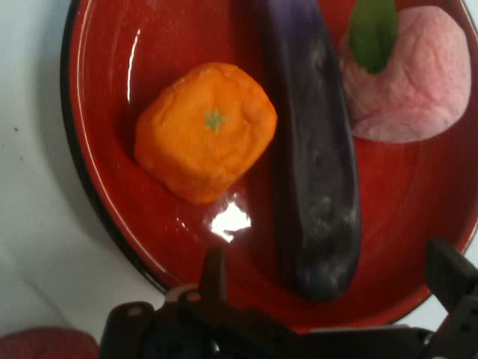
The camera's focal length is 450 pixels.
**Question:** How much is the width of the orange fruit?
**Answer:** 2.5 inches.

**Question:** Which object lies further away from the lens, the long dark eggplant or the orange fruit?
**Answer:** The long dark eggplant.

**Question:** Work out how far the pink peach is from the camera's viewpoint.
**Answer:** 8.5 inches.

